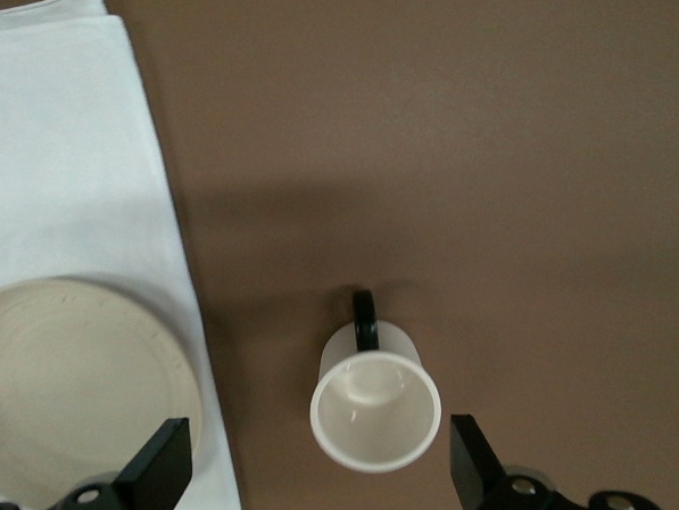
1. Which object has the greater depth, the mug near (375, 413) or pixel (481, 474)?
Looks like the mug near (375, 413).
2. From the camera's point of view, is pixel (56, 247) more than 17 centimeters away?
Yes
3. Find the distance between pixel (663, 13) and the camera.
Pixel (663, 13) sits about 33.1 centimeters away.
